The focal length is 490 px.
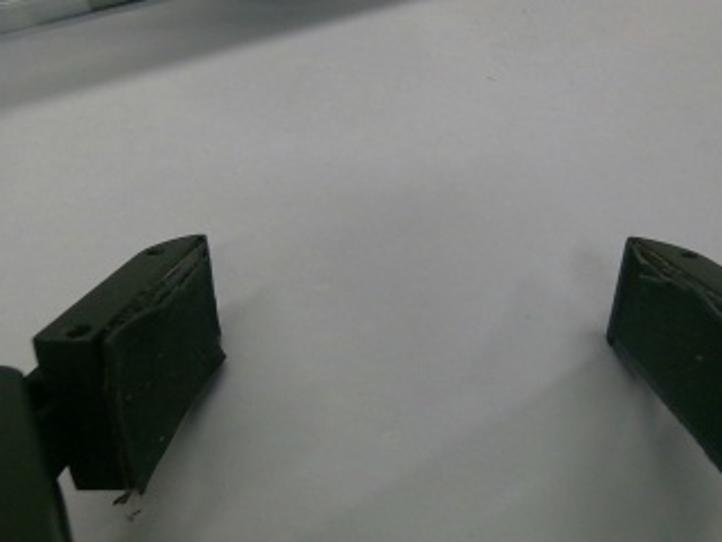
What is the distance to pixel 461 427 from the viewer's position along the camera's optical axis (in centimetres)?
9.3

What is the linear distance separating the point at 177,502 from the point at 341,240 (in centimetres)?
6.3

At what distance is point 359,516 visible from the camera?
0.279ft

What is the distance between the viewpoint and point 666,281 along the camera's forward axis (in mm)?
70

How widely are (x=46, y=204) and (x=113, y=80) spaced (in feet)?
0.164

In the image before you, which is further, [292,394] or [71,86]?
[71,86]

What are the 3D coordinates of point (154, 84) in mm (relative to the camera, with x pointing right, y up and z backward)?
(-63, 57, -152)

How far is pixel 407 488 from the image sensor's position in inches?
3.43

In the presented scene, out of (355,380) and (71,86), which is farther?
(71,86)

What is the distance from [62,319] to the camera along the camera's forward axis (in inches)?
2.54

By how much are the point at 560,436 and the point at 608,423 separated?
10 mm

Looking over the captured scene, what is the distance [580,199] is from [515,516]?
0.079 m

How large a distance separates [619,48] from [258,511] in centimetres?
17.5

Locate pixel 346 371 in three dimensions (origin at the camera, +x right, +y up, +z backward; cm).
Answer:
(-0.3, -2.0, -10.0)

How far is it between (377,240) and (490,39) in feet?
0.309

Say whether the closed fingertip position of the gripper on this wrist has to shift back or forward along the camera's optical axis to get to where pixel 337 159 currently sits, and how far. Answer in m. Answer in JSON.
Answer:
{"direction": "forward", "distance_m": 0.026}

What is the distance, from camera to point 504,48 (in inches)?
6.36

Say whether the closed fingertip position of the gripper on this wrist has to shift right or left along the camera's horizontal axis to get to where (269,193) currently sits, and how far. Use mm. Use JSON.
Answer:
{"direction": "left", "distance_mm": 33}

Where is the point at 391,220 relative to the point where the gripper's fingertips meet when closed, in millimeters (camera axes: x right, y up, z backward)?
(-2, 8, -14)

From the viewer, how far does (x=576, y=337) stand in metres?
0.103

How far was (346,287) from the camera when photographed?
4.36 inches

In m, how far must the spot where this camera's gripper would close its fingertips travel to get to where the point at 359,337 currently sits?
0.021

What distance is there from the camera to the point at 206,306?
8.8 cm

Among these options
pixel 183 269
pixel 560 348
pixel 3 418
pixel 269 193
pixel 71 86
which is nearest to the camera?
pixel 3 418

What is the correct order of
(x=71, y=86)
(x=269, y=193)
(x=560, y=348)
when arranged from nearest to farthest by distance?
(x=560, y=348) → (x=269, y=193) → (x=71, y=86)

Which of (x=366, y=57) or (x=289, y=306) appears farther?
(x=366, y=57)

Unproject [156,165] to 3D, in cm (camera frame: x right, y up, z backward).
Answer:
(-5.4, 2.8, -13.2)
